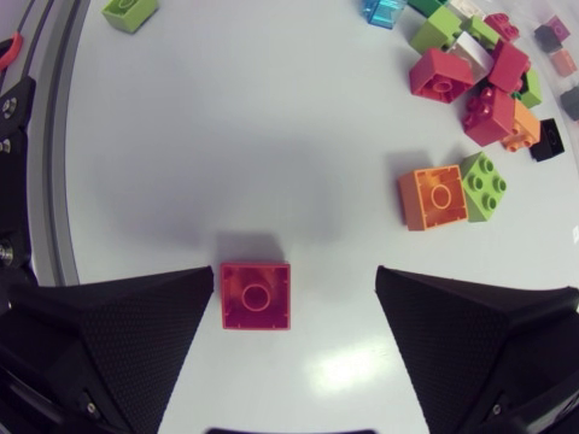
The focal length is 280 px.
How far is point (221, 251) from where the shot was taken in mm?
142

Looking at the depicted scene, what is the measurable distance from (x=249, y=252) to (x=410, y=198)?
9.1cm

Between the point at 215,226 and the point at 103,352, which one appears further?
the point at 215,226

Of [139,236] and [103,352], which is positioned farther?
[139,236]

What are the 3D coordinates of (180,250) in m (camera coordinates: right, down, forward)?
(-0.059, 0.018, 0.141)

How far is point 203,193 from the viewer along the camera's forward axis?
5.64 inches

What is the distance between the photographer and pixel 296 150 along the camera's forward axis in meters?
0.15

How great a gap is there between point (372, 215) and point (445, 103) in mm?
98

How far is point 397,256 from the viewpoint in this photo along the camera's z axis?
0.15 metres

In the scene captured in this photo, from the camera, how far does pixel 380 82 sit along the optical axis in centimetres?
15.4

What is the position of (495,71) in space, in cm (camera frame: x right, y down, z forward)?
(13.0, -9.0, 11.9)

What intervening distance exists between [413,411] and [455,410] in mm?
139

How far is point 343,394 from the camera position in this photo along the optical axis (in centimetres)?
14.2

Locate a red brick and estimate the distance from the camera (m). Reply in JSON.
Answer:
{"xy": [255, 295], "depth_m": 0.129}

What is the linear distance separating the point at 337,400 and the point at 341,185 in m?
0.13

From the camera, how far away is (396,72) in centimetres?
15.5

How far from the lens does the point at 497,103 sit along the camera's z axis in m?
0.13
